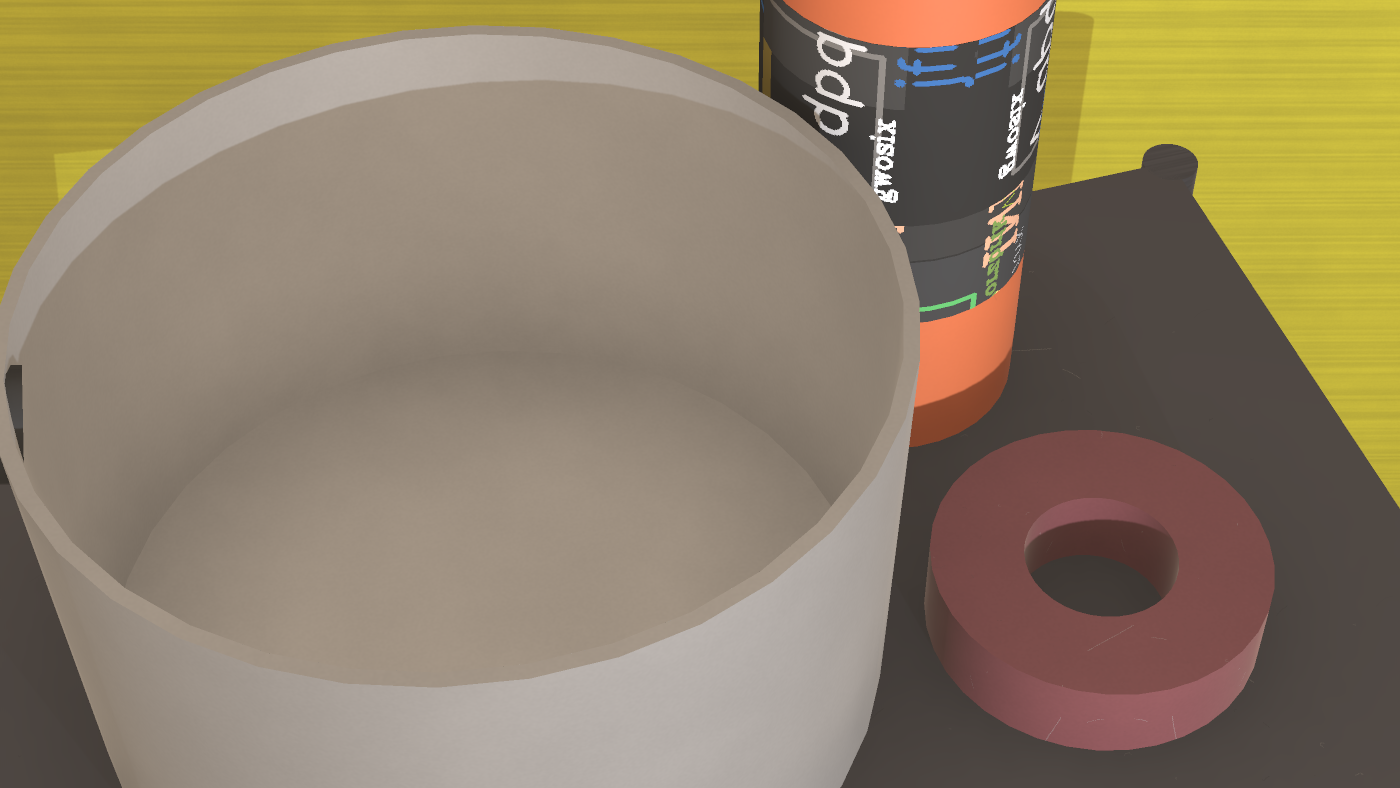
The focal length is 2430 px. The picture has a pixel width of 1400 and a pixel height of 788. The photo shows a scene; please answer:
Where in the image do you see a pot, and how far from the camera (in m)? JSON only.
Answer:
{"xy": [468, 425], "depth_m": 0.551}

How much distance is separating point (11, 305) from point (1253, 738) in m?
0.259

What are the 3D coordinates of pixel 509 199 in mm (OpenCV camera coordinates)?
(-42, -43, 534)

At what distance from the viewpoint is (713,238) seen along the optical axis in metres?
0.522

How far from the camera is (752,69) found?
938 millimetres

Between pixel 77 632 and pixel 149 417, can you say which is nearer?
pixel 77 632

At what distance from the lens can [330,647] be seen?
508 millimetres

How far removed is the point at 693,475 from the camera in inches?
21.28

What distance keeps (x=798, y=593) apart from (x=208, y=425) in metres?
0.178

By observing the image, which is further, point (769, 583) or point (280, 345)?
point (280, 345)

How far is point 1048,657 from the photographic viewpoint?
0.487 meters

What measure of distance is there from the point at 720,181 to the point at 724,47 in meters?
0.429

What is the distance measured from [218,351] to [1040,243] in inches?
7.97

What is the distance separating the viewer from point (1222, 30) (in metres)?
0.925

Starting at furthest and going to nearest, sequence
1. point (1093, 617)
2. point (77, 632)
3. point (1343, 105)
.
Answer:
point (1343, 105) → point (1093, 617) → point (77, 632)

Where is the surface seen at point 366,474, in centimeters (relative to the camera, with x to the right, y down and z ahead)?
(-7.4, 1.8, 54.1)

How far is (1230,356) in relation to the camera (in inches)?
22.47

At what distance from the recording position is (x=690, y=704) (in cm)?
41.2
